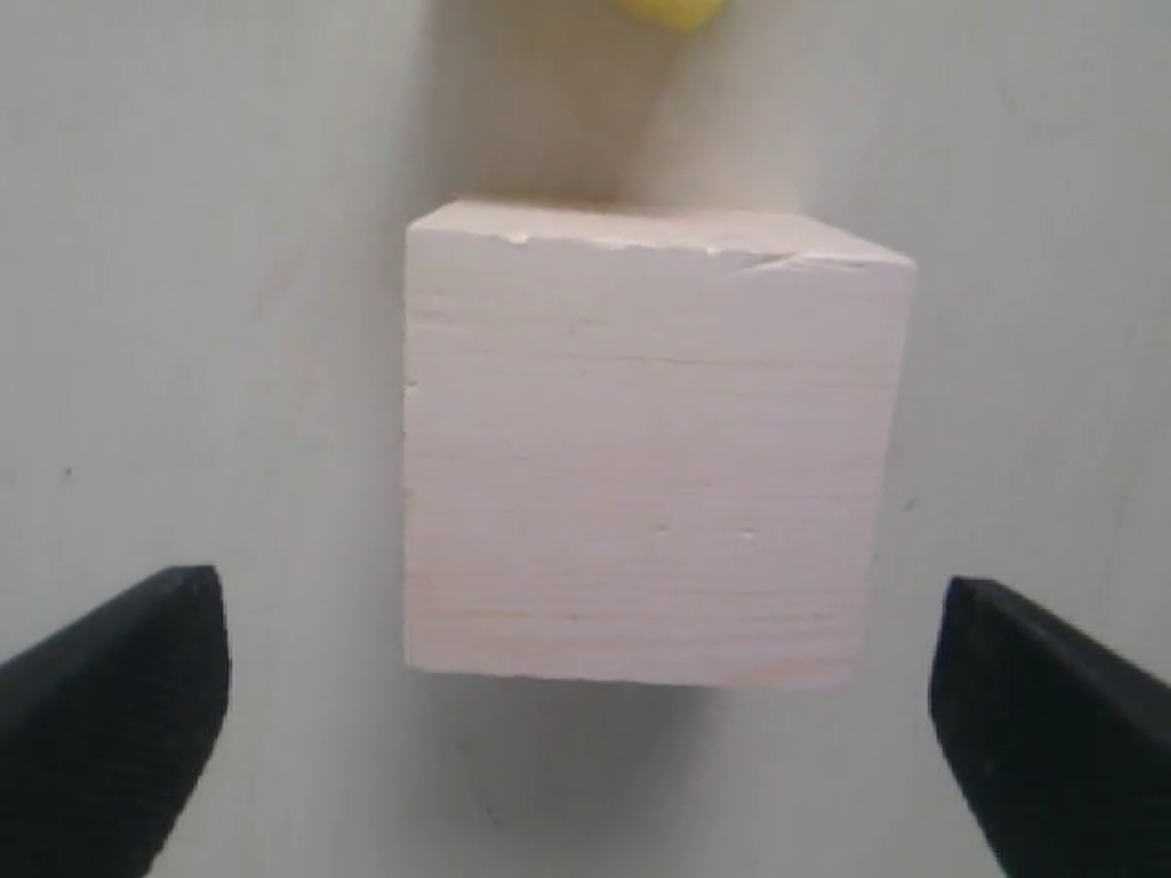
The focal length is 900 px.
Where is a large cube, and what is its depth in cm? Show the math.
Pixel: (652, 394)
Endpoints: (407, 435), (884, 456)
Span in pixels = √((884 − 407)² + (456 − 435)²) = 477 px
True span ≈ 7.9 cm
Distance = focal length × true span ÷ span in pixels = 900 × 7.9 ÷ 477 = 14.9 cm
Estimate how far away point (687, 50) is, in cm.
20.6
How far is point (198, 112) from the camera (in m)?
0.21
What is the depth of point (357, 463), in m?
0.24
